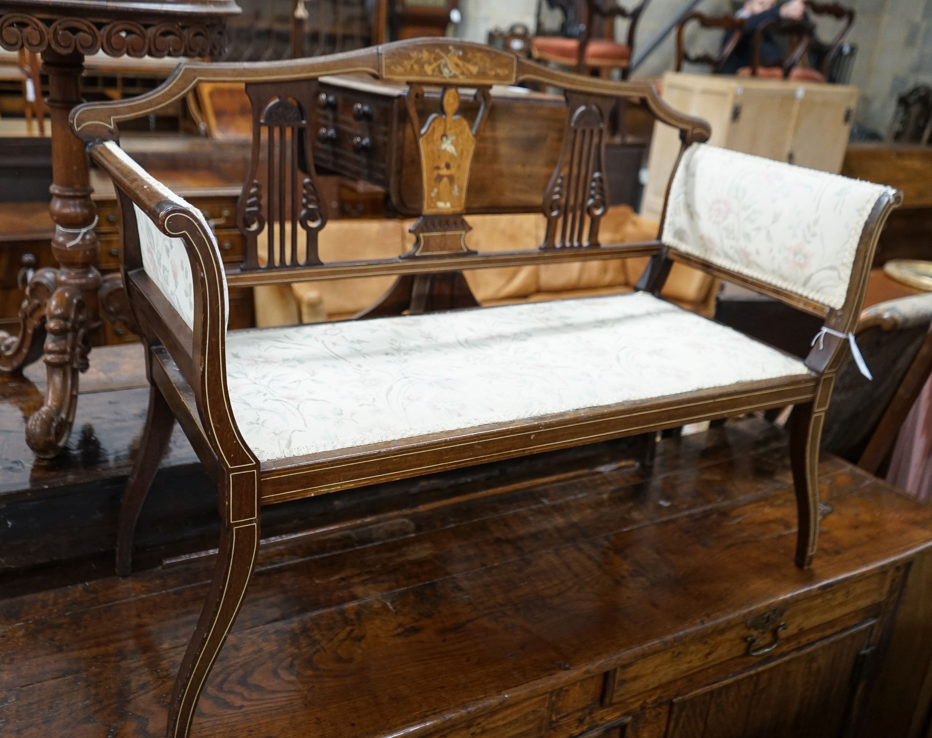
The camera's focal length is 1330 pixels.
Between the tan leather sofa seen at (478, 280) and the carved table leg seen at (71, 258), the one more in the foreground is the carved table leg.
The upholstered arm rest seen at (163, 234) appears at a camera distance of 1.70m.
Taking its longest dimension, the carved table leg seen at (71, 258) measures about 0.66m.
